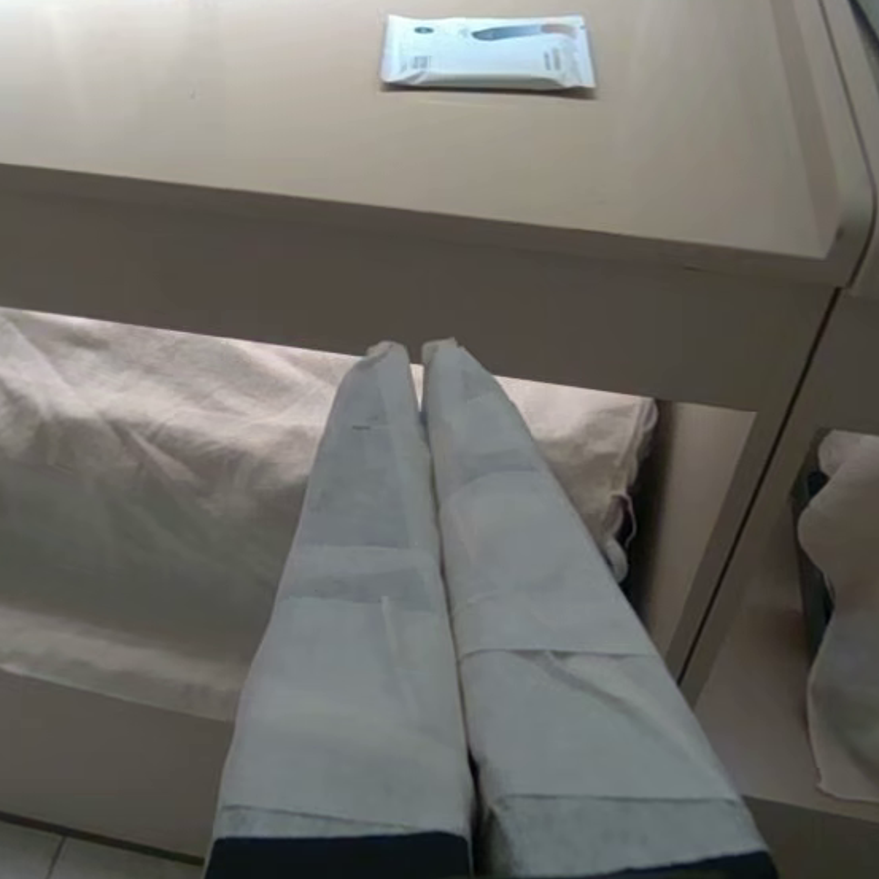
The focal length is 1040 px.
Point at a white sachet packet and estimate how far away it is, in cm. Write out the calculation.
Pixel: (444, 53)
Edge pixels: (383, 53), (590, 53)
Size in pixels = 590 - 383 = 207 px
Physical size: about 12.4 cm
Depth = focal length * physical size / size in pixels = 1040 * 12.4 / 207 = 62.3 cm
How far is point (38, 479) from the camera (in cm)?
91.2
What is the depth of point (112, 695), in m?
0.918
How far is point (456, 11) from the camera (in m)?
0.685
